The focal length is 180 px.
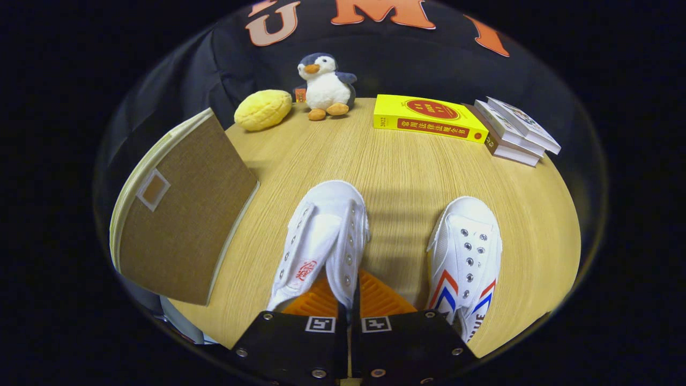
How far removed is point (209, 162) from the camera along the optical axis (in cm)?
16.4

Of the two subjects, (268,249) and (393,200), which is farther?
(393,200)

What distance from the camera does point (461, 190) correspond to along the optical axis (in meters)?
0.225

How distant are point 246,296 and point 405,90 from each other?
764 millimetres

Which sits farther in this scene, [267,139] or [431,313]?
[267,139]

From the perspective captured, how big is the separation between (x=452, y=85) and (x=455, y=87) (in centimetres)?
1.3

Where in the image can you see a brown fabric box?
[185, 209]

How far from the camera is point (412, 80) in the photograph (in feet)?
1.483

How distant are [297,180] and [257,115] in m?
0.269

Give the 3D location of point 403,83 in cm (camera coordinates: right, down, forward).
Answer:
(19.7, -48.1, 47.9)

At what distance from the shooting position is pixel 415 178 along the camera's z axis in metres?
0.248

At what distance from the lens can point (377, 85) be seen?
518mm

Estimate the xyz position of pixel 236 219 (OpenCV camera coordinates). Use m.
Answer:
(-0.169, 0.033, 0.226)

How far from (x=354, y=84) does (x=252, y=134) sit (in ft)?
1.430

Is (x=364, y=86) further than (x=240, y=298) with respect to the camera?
Yes

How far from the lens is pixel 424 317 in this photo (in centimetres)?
6.1

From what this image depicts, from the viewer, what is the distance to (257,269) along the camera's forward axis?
18.0 centimetres

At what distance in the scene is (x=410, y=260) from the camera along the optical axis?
174mm
